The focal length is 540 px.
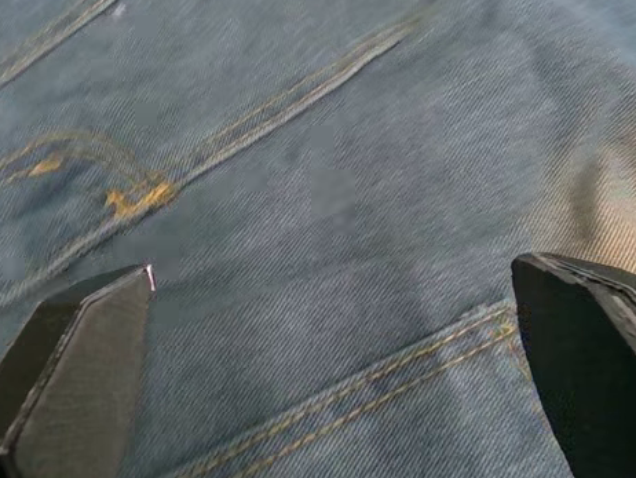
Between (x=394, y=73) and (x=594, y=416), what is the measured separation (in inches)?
6.40

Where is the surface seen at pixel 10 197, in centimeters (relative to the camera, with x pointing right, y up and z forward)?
(-11.4, 1.5, 19.7)

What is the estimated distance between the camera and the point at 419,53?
0.706 feet

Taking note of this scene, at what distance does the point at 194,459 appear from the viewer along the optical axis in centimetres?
14.4

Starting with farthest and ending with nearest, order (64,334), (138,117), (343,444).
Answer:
(138,117)
(343,444)
(64,334)

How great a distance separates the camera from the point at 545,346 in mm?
90

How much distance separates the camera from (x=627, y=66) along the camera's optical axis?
20.0cm

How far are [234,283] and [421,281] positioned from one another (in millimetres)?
58

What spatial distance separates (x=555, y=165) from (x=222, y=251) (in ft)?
0.38

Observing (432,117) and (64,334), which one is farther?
(432,117)

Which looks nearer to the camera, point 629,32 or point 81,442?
point 81,442

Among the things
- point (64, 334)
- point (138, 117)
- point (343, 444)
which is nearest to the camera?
point (64, 334)

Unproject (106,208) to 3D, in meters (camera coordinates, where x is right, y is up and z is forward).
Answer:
(-0.074, 0.011, 0.188)

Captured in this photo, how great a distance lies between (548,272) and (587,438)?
2.5cm

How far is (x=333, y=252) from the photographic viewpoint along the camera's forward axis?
17.4 cm

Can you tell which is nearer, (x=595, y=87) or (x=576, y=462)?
(x=576, y=462)

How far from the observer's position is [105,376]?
0.08 m

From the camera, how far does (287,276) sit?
0.17m

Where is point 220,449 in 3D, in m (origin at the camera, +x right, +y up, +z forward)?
(-0.026, -0.056, 0.145)

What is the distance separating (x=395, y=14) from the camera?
231 millimetres

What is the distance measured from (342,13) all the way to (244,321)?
0.15m

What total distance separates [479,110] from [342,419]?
0.12 meters

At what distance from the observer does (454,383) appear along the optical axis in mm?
150
